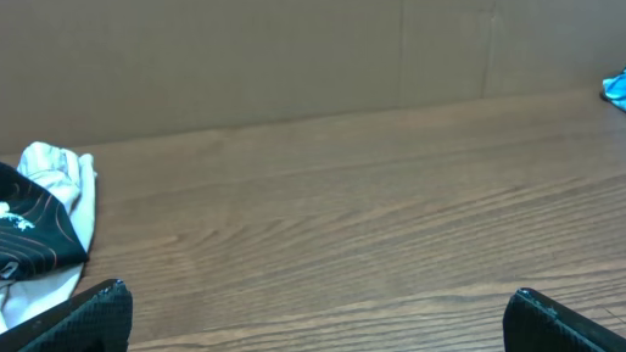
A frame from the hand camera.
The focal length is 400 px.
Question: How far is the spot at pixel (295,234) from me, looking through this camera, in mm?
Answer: 383 millimeters.

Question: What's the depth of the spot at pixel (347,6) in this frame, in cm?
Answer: 54.5 centimeters.

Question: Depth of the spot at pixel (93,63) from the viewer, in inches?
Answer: 21.5 inches.

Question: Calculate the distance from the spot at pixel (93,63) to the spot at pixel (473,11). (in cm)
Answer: 54.9 centimeters.

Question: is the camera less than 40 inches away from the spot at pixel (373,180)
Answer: Yep.

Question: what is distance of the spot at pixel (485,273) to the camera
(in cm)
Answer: 32.2 centimeters.

